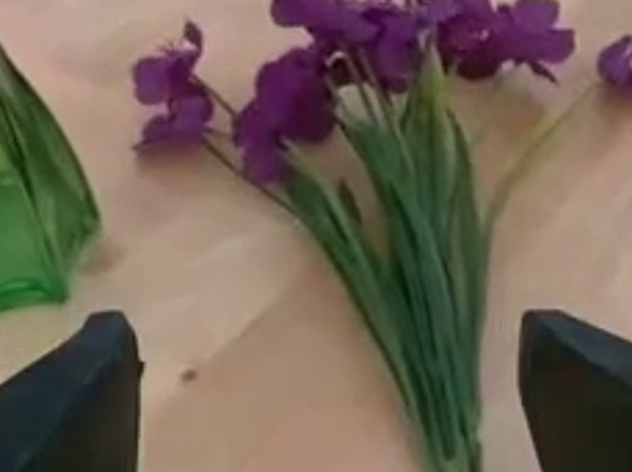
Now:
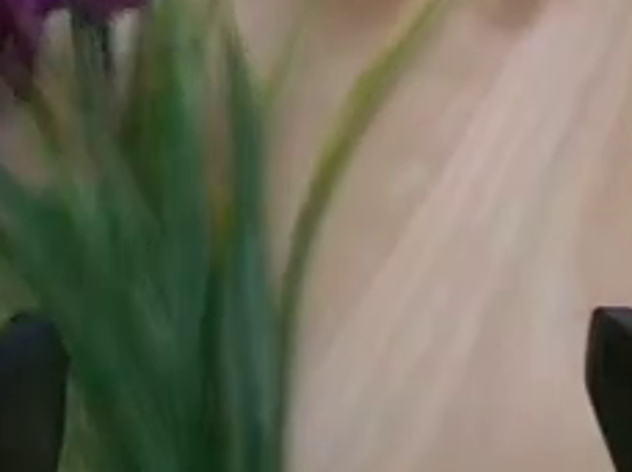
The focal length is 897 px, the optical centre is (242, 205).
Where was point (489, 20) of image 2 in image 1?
[590, 137]
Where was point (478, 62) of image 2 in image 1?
[584, 155]
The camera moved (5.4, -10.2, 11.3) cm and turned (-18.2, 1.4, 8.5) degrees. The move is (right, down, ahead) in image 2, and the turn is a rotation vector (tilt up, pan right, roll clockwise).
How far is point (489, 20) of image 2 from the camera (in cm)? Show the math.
Same point in image 1: (590, 137)
Lens distortion: small
Without the rotation = (590, 137) rotated by (18.2, -1.4, -8.5) degrees = (557, -220)
Disparity in y = -220 - 20 = -240 px
Pixels from centre = -220 - 205 = -425 px
Depth = (focal length * move down - pixels from centre * move ahead) / disparity = (897 * (-10.2) - (-425) * 11.3) / (-240) = (-9149.4 - (-4802.5)) / (-240) = -4346.9 / (-240) = 18.1 cm
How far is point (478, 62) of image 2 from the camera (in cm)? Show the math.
Same point in image 1: (584, 155)
Lens distortion: small
Without the rotation = (584, 155) rotated by (18.2, -1.4, -8.5) degrees = (552, -198)
Disparity in y = -198 - 62 = -260 px
Pixels from centre = -198 - 205 = -403 px
Depth = (focal length * move down - pixels from centre * move ahead) / disparity = (897 * (-10.2) - (-403) * 11.3) / (-260) = (-9149.4 - (-4553.9)) / (-260) = -4595.5 / (-260) = 17.7 cm
